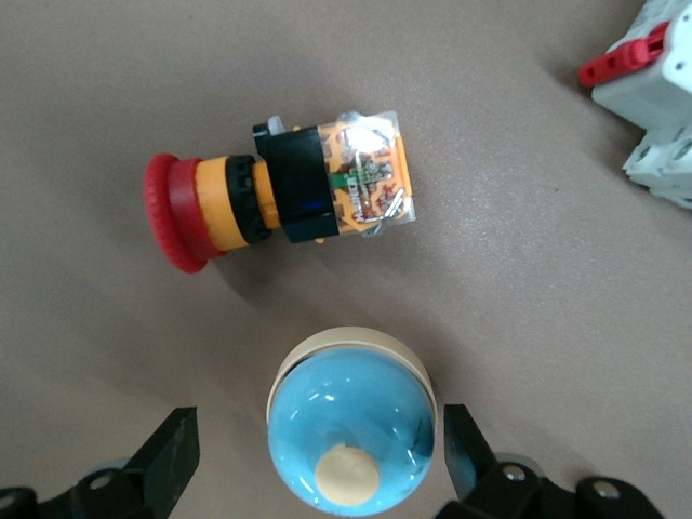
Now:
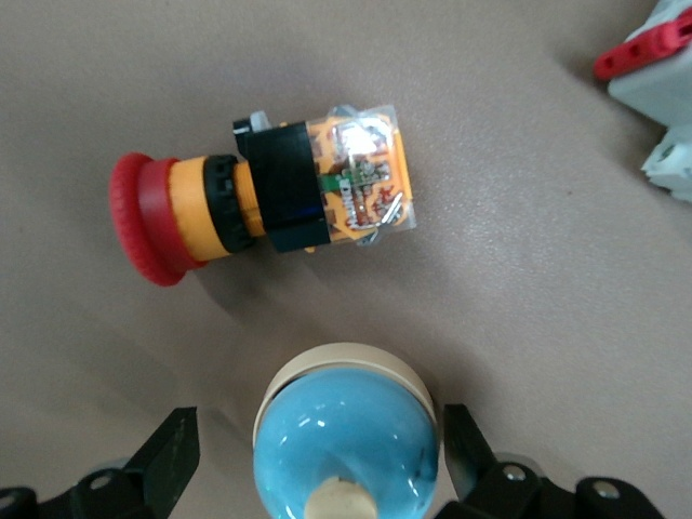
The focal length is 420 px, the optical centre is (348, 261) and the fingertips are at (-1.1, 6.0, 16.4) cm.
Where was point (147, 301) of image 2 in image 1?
[168, 287]
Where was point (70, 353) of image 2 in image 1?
[95, 335]
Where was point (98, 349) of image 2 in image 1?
[121, 332]
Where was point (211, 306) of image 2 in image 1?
[228, 292]
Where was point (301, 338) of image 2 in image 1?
[310, 322]
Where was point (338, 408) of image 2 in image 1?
[344, 384]
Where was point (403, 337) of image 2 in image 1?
[404, 322]
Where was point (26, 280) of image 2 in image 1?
[59, 268]
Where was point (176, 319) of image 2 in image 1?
[196, 304]
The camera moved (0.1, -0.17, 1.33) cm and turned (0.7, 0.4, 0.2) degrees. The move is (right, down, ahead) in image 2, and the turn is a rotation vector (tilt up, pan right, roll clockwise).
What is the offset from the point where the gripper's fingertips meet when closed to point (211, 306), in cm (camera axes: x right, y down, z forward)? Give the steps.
Same point in image 1: (228, 292)
Lens distortion: small
With the camera's turn undone = (228, 292) rotated by (-0.7, -0.4, -0.2) degrees = (225, 298)
Disparity in x = 225 − 211 = 14 px
Pixels from centre = 225 − 348 = -123 px
Depth = (focal length × move right − pixels from centre × move ahead) / disparity = (420 × 0.1 − (-123) × 1.33) / 14 = (42 − (-163.59)) / 14 = 205.59 / 14 = 14.7 cm
Right of the camera = (x − centre x) × depth / focal length = (211 − 348) × 14.7 / 420 = -4.8 cm
Down from the camera = (y − centre y) × depth / focal length = (306 − 261) × 14.7 / 420 = 1.6 cm
From the fingertips = (right, down, depth) − fingertips = (-4.8, 1.6, 14.7) − (-1.1, 6.0, 16.4) = (-3.7, -4.4, -1.7) cm
Would the fingertips close on that exact spot? no
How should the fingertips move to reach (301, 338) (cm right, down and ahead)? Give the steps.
Same point in image 1: (310, 322)
Lens distortion: small, but the shift is too small to rely on once the turn is undone
Depth by eye ≈ 14.6 cm
Right of the camera = (x − centre x) × depth / focal length = (301 − 348) × 14.6 / 420 = -1.6 cm
Down from the camera = (y − centre y) × depth / focal length = (338 − 261) × 14.6 / 420 = 2.7 cm
From the fingertips = (right, down, depth) − fingertips = (-1.6, 2.7, 14.6) − (-1.1, 6.0, 16.4) = (-0.5, -3.3, -1.8) cm
Would the fingertips close on that exact spot? no
